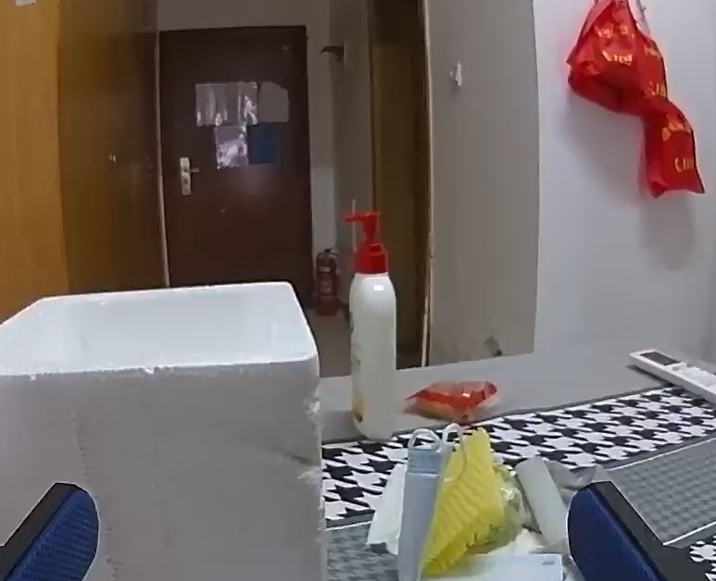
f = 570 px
Prompt: The spot at pixel 706,491 or the spot at pixel 404,57: which one is nearer the camera?
Response: spot at pixel 706,491

Prompt: Say the depth of the spot at pixel 329,129. (in m) Just the number.
Response: 3.93

Prompt: Tell me how far it is between the spot at pixel 404,57 and the spot at pixel 329,129. (in m) Just the number.
Response: 1.20

Prompt: Checking: how far is the spot at pixel 472,31 from the spot at pixel 361,513 (m)? Just the number.
Response: 1.78

